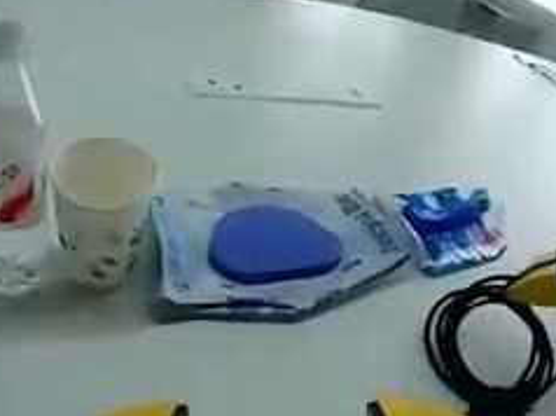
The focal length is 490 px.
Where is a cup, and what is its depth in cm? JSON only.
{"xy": [106, 181], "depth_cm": 29.6}
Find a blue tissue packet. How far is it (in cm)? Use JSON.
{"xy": [454, 223], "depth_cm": 46.2}
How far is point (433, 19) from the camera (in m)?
2.28
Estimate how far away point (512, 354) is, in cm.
35.7
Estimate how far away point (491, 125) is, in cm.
81.7
